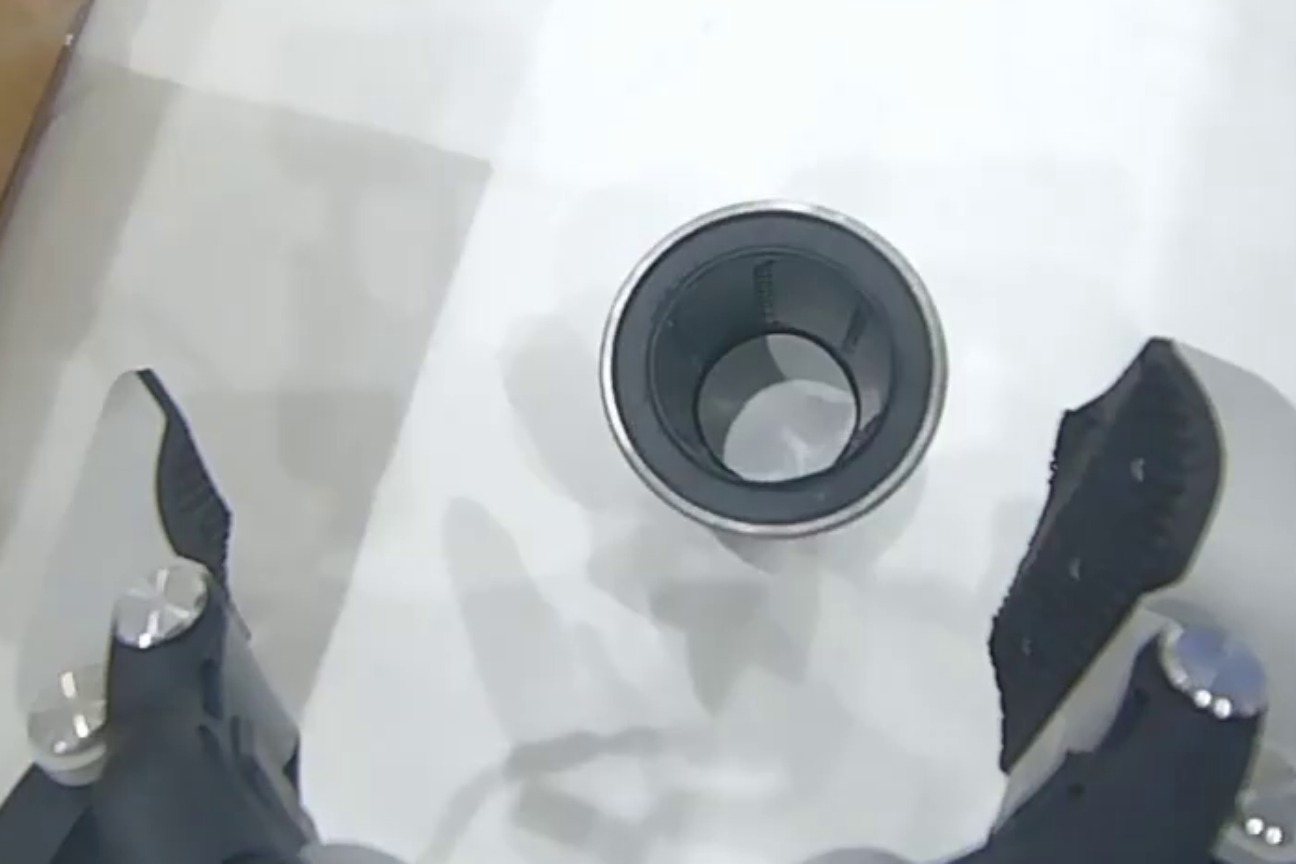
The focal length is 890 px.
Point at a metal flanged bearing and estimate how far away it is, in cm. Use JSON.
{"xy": [755, 300], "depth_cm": 15.2}
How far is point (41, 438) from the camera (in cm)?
23.7
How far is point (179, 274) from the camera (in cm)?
23.8
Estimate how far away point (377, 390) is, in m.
0.220
